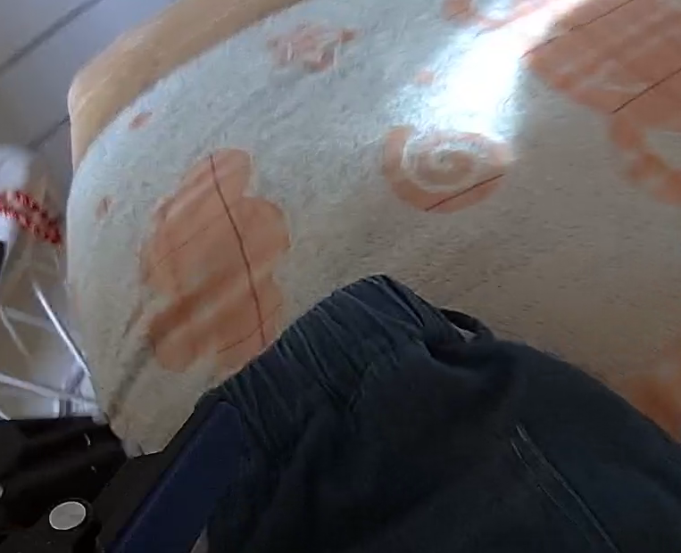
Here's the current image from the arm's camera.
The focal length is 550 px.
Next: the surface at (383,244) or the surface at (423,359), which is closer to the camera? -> the surface at (423,359)
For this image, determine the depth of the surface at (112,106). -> 432 millimetres
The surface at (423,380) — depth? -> 153 millimetres
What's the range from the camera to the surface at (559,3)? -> 326 millimetres
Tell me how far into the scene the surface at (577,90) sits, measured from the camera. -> 274 millimetres
